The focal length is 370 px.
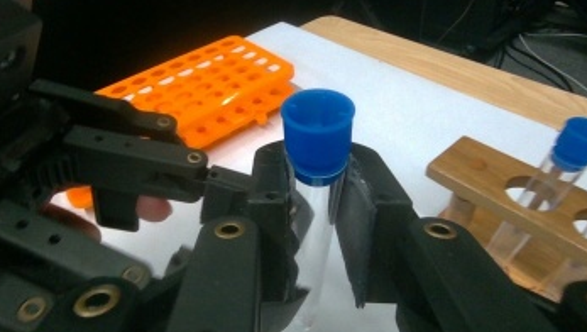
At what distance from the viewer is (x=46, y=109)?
12.6cm

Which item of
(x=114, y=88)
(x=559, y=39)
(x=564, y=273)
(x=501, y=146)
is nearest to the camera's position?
(x=564, y=273)

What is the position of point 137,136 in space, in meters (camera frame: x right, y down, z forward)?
(-0.063, -0.012, 0.145)

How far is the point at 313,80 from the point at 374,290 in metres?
0.376

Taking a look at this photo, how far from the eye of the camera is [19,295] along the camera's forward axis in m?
0.082

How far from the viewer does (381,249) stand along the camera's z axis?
0.254ft

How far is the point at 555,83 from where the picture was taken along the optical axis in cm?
141.2

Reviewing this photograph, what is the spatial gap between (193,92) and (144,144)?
9.23 inches

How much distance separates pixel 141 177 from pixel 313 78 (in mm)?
334

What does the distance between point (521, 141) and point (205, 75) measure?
0.991 feet

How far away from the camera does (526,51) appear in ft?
5.233

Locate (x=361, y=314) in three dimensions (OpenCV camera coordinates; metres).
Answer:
(0.041, 0.091, 0.232)

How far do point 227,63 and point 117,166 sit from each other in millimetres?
288

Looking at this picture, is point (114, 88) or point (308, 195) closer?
point (308, 195)

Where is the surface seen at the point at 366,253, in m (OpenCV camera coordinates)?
(0.015, 0.018, 0.078)

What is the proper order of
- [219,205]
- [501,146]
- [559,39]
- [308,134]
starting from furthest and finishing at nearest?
[559,39], [501,146], [219,205], [308,134]

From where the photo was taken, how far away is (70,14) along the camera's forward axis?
0.782 metres

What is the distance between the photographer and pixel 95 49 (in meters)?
0.857

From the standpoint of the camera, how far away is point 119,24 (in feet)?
2.884

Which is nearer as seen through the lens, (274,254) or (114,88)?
(274,254)

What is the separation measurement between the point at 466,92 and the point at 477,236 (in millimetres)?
228

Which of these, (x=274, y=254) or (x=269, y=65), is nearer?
(x=274, y=254)

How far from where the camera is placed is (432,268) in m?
0.061
